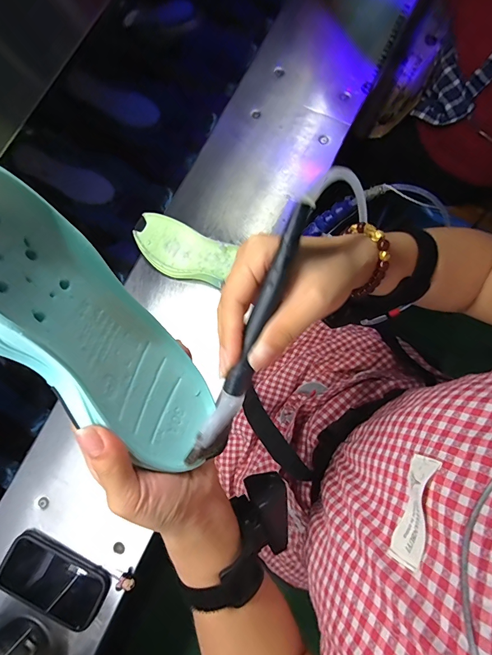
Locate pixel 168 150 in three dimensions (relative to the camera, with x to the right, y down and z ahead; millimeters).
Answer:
(-156, -357, 698)

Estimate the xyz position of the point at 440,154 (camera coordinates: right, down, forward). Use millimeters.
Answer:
(409, -366, 731)

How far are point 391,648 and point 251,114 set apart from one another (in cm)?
77.0

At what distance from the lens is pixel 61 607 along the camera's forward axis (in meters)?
0.512

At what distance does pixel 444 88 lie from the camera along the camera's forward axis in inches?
25.92

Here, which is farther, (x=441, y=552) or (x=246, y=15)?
(x=246, y=15)

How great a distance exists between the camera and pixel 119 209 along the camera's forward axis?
0.706m

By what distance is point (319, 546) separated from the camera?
0.954 ft

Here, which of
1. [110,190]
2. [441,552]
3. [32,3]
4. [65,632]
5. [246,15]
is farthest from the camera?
[32,3]

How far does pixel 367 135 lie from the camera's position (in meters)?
0.807

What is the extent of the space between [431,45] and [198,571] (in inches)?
49.35

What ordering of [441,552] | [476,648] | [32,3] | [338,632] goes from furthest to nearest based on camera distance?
1. [32,3]
2. [338,632]
3. [441,552]
4. [476,648]

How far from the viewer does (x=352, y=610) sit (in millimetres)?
221

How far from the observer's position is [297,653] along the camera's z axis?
0.906 feet

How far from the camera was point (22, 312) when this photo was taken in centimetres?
16.0

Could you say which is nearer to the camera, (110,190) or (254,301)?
(254,301)

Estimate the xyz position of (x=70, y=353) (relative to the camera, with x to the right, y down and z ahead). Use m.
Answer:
(-0.091, 0.014, 0.180)

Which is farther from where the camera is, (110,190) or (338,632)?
(110,190)

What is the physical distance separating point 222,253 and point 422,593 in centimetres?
50.1

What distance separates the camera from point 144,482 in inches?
7.97

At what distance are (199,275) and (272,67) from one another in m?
0.487

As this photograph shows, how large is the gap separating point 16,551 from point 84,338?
1.756ft

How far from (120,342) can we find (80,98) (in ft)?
2.275
